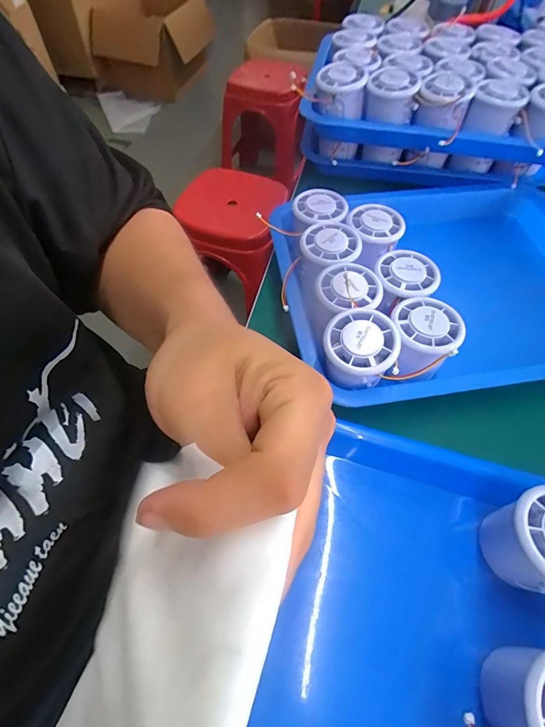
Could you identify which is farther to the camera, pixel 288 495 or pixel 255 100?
pixel 255 100

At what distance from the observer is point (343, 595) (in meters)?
0.24

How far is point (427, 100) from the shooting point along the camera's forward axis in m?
0.39

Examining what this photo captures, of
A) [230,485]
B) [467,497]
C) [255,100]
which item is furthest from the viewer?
[255,100]

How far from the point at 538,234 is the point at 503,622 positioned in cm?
37.7

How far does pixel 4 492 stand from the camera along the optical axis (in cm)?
24.2

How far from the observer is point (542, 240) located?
39.2cm

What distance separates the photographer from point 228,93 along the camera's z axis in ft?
4.69

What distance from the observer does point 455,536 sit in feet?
0.85

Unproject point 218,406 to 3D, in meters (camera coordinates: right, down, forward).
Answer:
(-0.020, 0.016, 0.137)

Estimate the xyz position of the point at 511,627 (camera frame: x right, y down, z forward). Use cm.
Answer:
(15.0, 16.5, 22.7)

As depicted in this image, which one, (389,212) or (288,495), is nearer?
(288,495)

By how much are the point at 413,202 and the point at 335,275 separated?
0.621 ft

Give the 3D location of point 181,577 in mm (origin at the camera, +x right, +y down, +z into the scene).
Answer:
(-30, 70, 118)

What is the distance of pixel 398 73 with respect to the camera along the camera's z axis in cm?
40.0

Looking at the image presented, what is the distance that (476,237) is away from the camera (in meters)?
0.44

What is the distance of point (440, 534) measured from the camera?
0.857 feet

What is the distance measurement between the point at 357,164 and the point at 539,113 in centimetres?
19.3

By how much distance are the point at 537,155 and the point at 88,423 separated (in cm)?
51.6

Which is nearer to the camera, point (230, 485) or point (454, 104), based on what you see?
point (230, 485)

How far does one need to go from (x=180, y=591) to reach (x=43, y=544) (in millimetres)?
195

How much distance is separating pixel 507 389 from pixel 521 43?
17.80 inches

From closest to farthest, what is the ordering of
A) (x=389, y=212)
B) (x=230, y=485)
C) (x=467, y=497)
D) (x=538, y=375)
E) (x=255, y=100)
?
(x=230, y=485) → (x=467, y=497) → (x=538, y=375) → (x=389, y=212) → (x=255, y=100)
